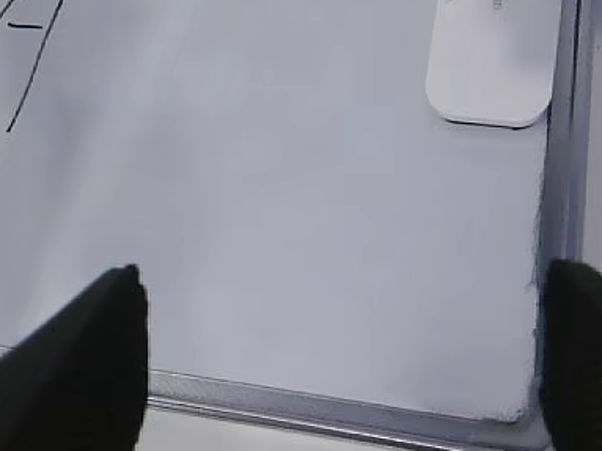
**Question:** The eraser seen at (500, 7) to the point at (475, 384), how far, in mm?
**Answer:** ~183 mm

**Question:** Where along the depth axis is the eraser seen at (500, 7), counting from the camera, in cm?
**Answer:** The eraser seen at (500, 7) sits about 37.2 cm away.

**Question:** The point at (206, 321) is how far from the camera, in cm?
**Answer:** I'd estimate 40.5 cm.

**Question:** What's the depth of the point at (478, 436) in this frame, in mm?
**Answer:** Roughly 356 mm from the viewpoint.

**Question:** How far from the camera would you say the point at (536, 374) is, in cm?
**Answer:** It's roughly 35.9 cm from the lens.

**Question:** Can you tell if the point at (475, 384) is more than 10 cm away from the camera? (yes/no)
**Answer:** Yes

